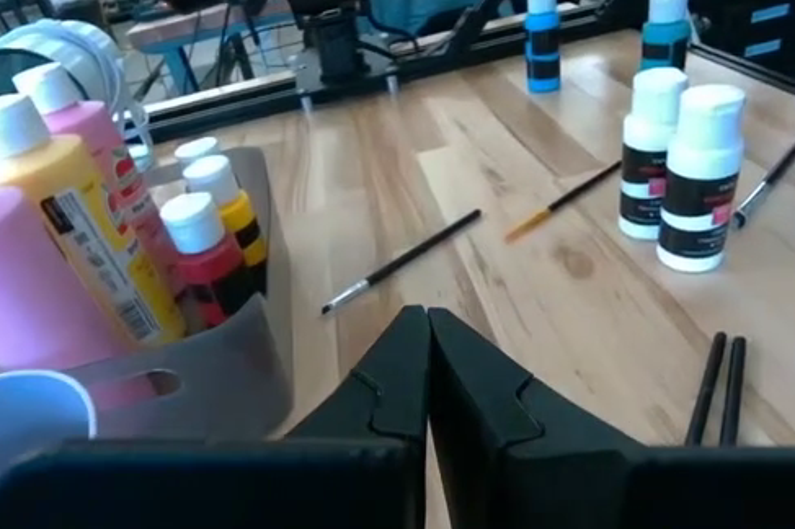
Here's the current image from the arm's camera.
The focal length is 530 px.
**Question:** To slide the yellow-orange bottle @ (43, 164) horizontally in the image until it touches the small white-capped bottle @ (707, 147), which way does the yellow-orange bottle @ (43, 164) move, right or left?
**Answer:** right

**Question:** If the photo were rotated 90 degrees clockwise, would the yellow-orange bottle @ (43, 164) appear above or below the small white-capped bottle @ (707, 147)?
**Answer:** above

